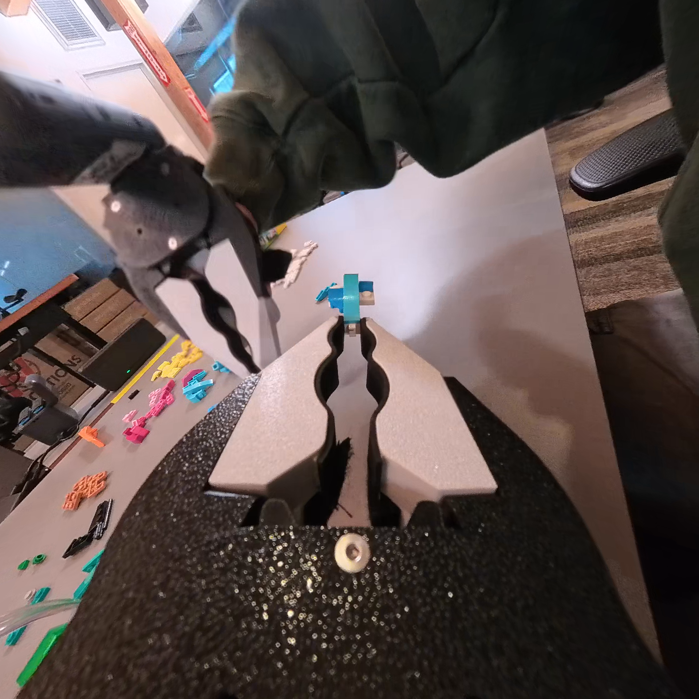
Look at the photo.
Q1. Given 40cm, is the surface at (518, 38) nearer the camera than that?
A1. Yes.

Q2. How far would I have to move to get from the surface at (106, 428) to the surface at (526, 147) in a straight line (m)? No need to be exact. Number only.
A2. 0.68

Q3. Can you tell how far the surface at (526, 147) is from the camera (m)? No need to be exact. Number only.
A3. 0.38

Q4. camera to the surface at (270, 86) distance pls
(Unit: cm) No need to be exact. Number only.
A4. 19

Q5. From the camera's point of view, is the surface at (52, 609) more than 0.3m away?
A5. No.

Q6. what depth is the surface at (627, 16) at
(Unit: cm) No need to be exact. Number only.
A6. 17

